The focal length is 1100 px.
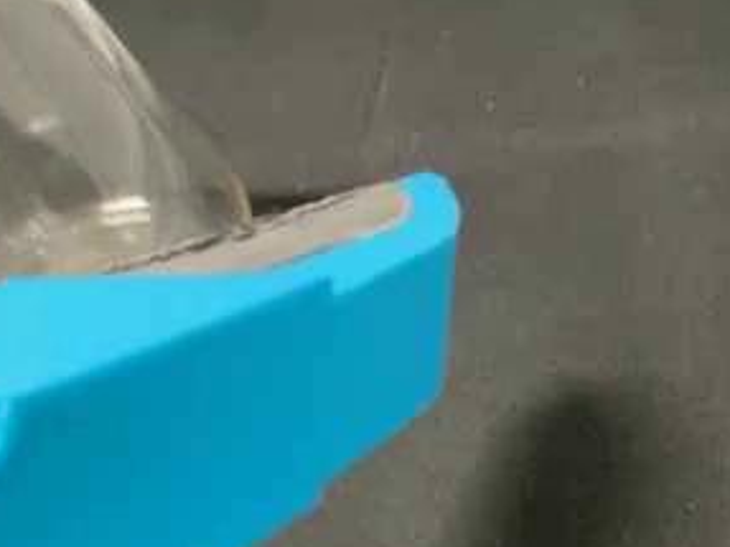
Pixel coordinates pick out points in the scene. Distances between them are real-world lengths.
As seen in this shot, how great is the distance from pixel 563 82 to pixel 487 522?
5.50 inches

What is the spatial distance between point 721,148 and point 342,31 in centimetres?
13.2

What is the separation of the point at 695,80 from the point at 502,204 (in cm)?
6.3

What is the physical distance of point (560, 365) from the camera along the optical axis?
0.707 ft

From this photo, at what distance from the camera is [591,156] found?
0.866 ft

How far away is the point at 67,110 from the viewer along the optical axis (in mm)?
210

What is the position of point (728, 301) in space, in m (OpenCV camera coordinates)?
(0.073, 0.006, 0.217)

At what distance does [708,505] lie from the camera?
18.3 cm

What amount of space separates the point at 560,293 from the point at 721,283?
3.3cm

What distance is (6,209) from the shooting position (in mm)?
211

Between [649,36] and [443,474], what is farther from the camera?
[649,36]

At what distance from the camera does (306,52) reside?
336 mm

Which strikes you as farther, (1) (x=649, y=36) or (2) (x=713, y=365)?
(1) (x=649, y=36)

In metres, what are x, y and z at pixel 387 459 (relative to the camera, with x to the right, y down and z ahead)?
(0.004, 0.035, 0.209)

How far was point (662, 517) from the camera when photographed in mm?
183

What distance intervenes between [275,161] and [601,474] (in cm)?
13.7

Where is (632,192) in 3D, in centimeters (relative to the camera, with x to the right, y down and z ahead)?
(6.1, -1.9, 25.0)

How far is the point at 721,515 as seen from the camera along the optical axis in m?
0.181

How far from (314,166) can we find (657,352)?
113 mm

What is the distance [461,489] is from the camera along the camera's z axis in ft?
0.651
